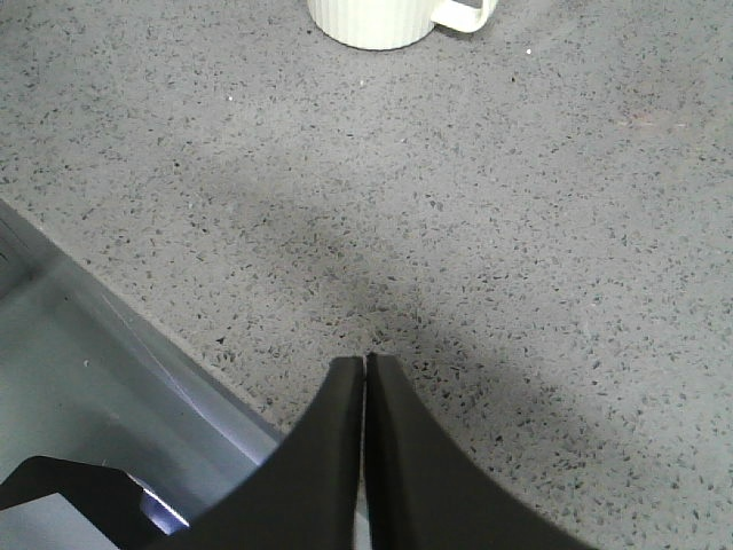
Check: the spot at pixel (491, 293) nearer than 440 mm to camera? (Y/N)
Y.

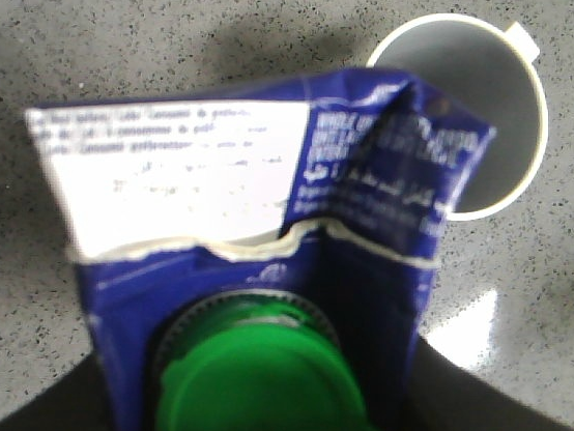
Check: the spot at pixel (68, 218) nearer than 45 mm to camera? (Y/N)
N.

